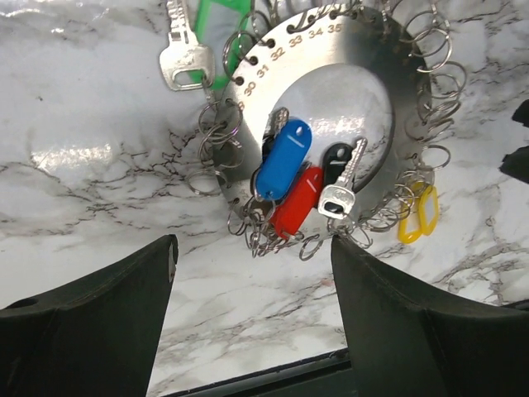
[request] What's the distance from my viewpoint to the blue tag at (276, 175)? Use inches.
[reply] 7.2in
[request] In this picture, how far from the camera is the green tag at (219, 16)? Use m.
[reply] 0.148m
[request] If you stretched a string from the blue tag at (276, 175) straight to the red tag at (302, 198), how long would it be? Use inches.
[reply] 0.9in
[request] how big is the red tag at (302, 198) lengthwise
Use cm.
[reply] 4.8cm
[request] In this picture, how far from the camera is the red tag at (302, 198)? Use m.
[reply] 0.194m
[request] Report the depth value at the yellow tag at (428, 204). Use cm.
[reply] 23.7cm
